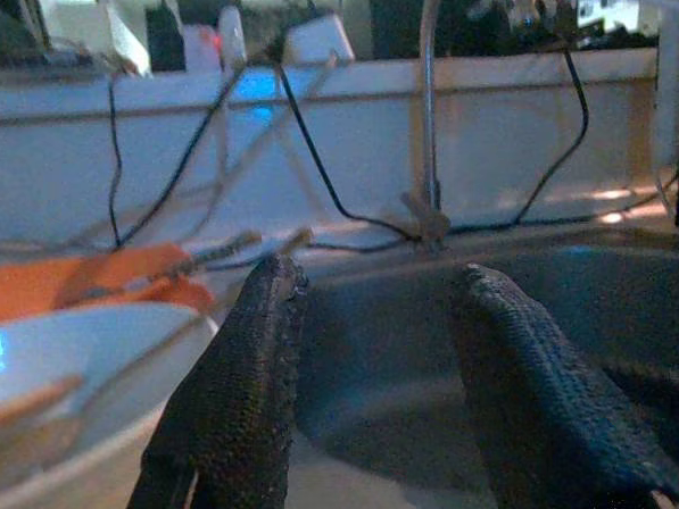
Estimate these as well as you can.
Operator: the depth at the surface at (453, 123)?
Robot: Approximately 60.4 centimeters.
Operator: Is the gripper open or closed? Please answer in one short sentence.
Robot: The gripper is open.
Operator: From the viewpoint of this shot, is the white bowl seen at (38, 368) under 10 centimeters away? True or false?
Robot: False.
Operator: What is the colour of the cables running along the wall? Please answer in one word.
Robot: Black
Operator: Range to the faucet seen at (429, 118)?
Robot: Approximately 53.9 centimeters.
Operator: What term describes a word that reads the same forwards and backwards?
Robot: A palindrome
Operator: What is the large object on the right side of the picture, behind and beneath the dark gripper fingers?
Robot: It is a grey basin that resembles a sink.
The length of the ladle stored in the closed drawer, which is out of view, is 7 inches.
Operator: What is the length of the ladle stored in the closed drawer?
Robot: 7 inches
